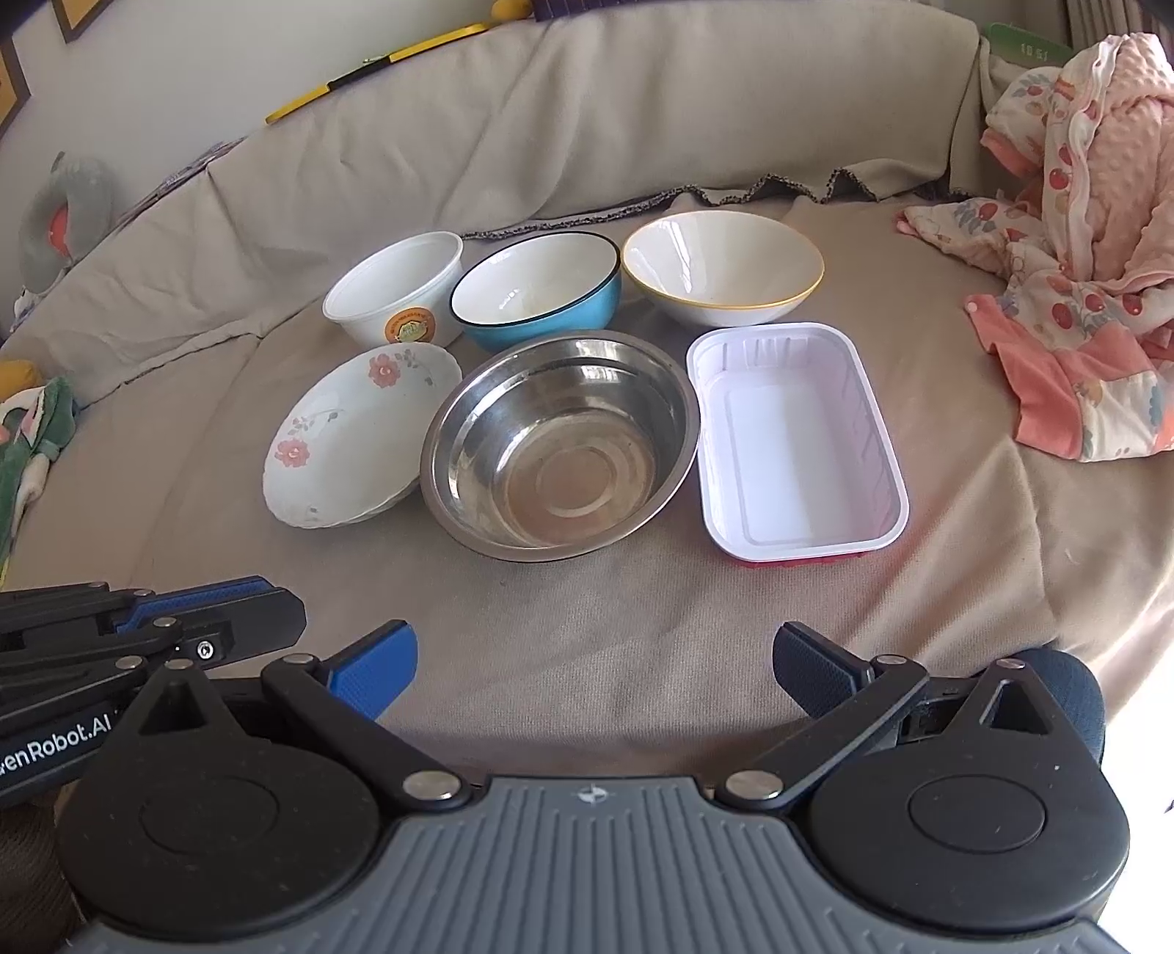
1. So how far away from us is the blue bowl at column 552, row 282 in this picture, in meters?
I'd say 0.446 m.
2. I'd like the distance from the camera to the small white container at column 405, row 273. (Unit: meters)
About 0.514 m.
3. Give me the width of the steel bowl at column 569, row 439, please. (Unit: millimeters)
Probably around 169 mm.
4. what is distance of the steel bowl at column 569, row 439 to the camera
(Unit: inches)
Around 15.0 in.
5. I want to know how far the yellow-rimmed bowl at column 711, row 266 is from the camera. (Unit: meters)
Approximately 0.420 m.
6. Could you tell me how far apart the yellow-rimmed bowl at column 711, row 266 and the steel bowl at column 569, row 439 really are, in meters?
0.193 m or so.
